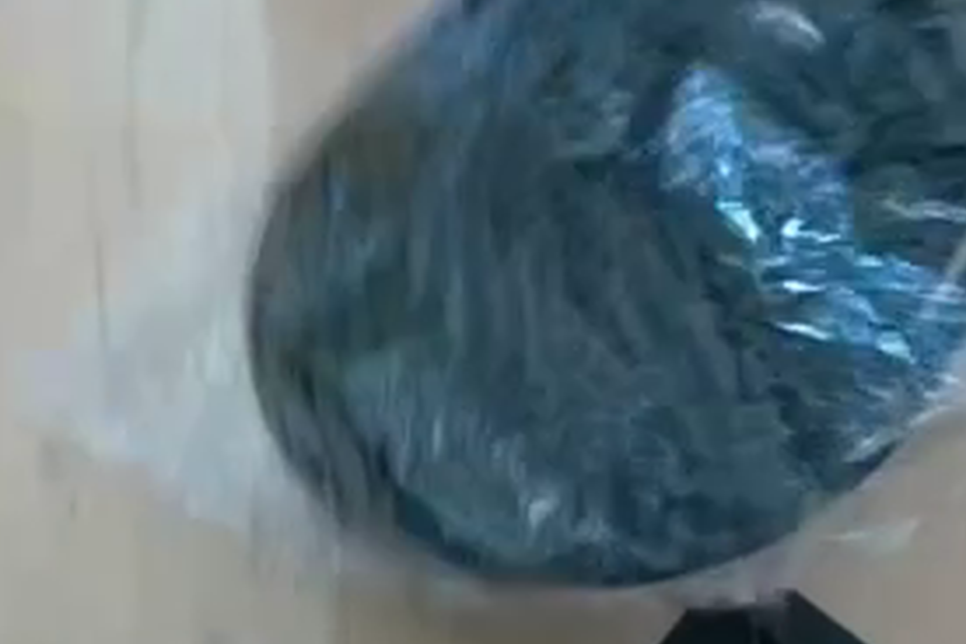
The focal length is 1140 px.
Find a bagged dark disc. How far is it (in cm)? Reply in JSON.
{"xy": [656, 204], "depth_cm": 12.9}
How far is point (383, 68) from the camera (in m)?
0.133
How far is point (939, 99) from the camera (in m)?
0.139
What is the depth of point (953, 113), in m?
0.139
